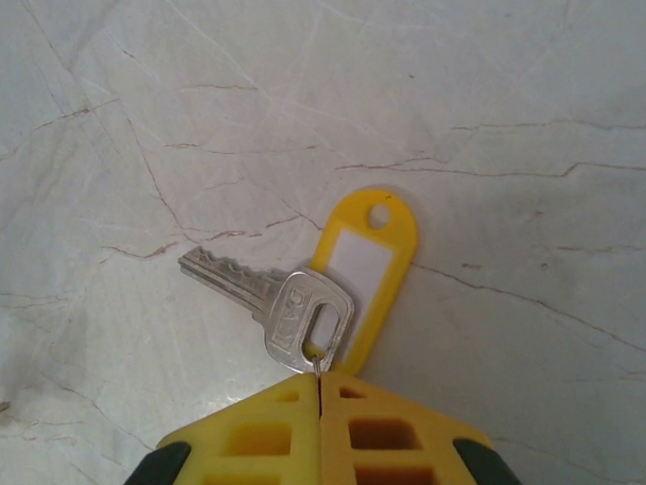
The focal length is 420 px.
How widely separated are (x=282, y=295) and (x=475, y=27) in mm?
77

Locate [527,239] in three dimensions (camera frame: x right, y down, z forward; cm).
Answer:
(4.3, -0.1, 8.9)

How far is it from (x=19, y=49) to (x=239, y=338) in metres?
0.129

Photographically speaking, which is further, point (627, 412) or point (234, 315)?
point (234, 315)

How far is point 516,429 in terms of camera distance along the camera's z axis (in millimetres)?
90

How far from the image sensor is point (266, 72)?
10.9cm

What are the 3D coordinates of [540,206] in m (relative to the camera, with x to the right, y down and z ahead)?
(0.046, -0.008, 0.088)

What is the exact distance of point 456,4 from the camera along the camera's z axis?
0.093 metres

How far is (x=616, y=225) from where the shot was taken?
83 millimetres

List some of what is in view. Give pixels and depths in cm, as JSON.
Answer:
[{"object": "tag", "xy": [361, 262], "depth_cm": 10.1}]

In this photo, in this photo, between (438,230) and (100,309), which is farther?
(100,309)

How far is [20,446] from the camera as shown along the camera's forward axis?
145 mm

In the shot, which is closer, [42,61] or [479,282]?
[479,282]

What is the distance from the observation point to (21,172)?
143 millimetres

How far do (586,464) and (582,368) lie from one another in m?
0.020

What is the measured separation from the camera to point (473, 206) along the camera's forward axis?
93mm

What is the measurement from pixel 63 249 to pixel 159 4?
0.275 feet

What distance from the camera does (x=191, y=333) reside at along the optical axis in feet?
0.390
